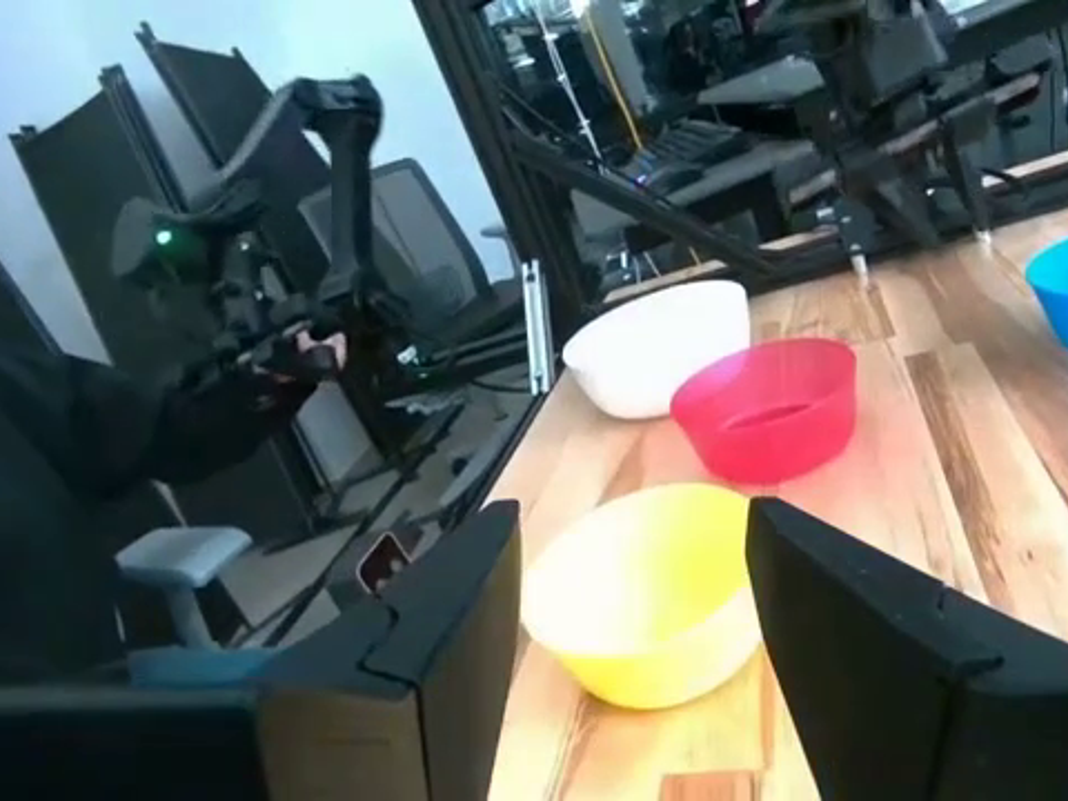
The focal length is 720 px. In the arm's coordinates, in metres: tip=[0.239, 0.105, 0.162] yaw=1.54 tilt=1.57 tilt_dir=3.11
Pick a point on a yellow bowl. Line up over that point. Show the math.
Yellow bowl: pixel (639, 608)
Spot straight below the gripper: below the picture
Error right in the picture ≈ -0.049 m
Error up in the picture ≈ 0.226 m
Picture right, in the arm's axes = (cos(yaw), sin(yaw)) = (cos(1.54), sin(1.54)) = (0.031, 1.000)
Picture up, in the arm's axes = (-sin(yaw), cos(yaw)) = (-1.000, 0.031)
Move = error right * picture right + error up * picture up = -0.049 * (0.031, 1.000) + 0.226 * (-1.000, 0.031) = (-0.228, -0.042) m
Goal = tip + move = (0.239, 0.105) + (-0.228, -0.042) = (0.011, 0.063) m
Length of the move = sqrt((-0.228)^2 + (-0.042)^2) = 0.232 m
Lined up to begin with (within 0.02 m)? 0.232 >= 0.02, so no
